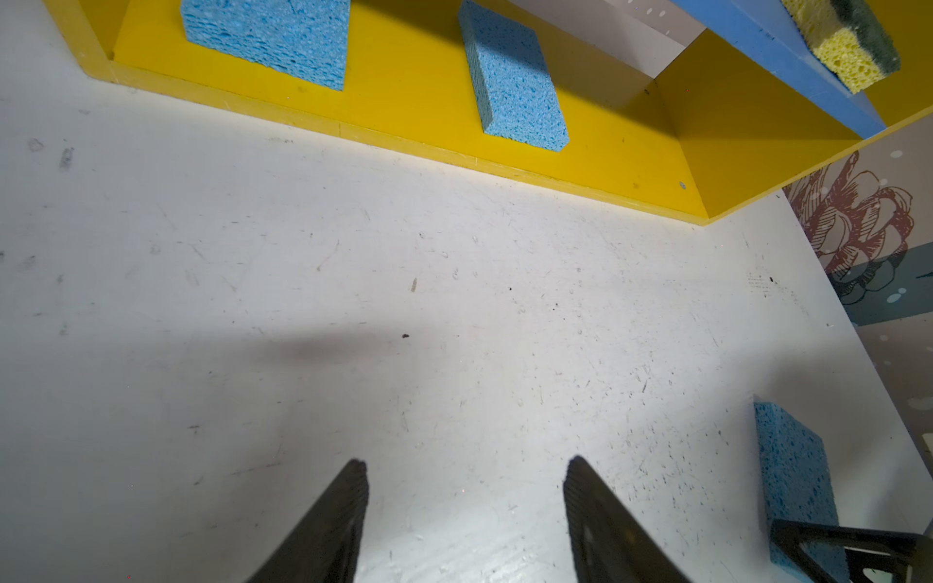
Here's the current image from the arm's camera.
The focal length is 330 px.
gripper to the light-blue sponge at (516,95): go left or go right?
right
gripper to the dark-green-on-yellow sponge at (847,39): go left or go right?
right
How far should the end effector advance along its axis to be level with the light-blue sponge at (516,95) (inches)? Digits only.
9.0
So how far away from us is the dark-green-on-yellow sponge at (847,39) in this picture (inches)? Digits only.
8.0
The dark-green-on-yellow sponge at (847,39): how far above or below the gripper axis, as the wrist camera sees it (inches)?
up 4.9
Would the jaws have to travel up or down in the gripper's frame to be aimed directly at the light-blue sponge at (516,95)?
up
